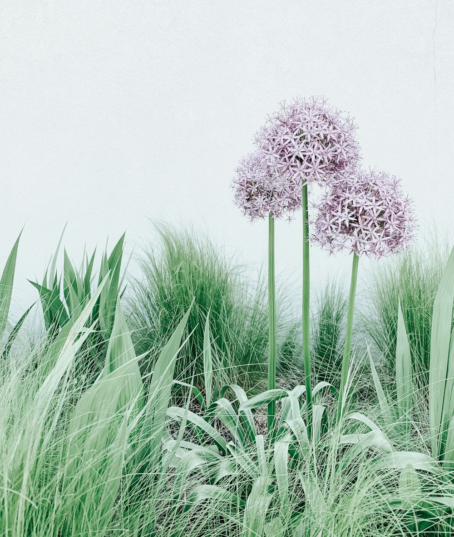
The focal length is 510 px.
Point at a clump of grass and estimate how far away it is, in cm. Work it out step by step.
Pixel: (209, 293)
Opposite edges: (145, 251), (264, 370)
Size in pixels = √((264 - 145)² + (370 - 251)²) = 168 px
Physical size ≈ 53.0 cm
Depth = focal length × physical size / size in pixels = 510 × 53.0 / 168 = 160.9 cm
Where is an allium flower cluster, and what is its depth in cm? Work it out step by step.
Pixel: (364, 215)
Opposite edges: (315, 216), (412, 214)
Size in pixels = √((412 - 315)² + (216 - 214)²) = 97 px
Physical size ≈ 19.0 cm
Depth = focal length × physical size / size in pixels = 510 × 19.0 / 97 = 99.9 cm
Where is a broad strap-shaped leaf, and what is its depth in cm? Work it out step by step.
Pixel: (162, 386)
Opposite edges: (150, 451), (190, 306)
Size in pixels = √((190 - 150)² + (451 - 306)²) = 150 px
Physical size ≈ 31.2 cm
Depth = focal length × physical size / size in pixels = 510 × 31.2 / 150 = 106.1 cm
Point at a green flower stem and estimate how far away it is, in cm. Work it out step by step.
Pixel: (306, 307)
Opposite edges: (306, 183), (308, 434)
Size in pixels = √((308 - 306)² + (434 - 183)²) = 251 px
Physical size ≈ 51.9 cm
Depth = focal length × physical size / size in pixels = 510 × 51.9 / 251 = 105.5 cm
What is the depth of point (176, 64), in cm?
185.4
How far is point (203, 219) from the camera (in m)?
1.91
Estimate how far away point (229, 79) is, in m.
1.87
